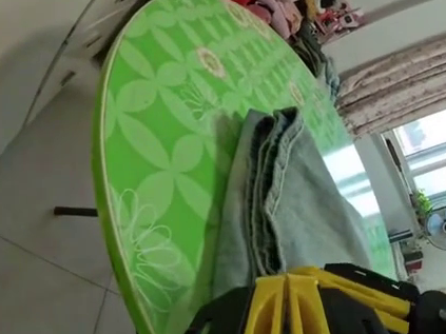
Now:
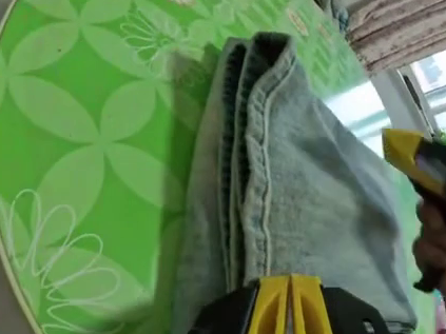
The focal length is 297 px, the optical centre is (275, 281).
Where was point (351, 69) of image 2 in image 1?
[337, 133]
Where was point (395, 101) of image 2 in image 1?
[377, 163]
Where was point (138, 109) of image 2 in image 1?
[193, 154]
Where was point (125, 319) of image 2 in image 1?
[181, 285]
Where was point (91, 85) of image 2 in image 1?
[166, 132]
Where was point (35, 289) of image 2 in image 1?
[130, 251]
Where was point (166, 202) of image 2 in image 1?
[208, 218]
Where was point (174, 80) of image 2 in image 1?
[215, 136]
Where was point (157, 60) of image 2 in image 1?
[204, 120]
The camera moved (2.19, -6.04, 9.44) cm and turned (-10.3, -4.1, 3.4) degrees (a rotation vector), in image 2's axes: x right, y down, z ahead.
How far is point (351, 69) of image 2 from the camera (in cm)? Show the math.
Match in image 1: (337, 133)
Lens distortion: too large to triangulate
Depth ≈ 70.1 cm
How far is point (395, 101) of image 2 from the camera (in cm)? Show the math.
Match in image 1: (377, 163)
Lens distortion: too large to triangulate
Depth ≈ 227.1 cm
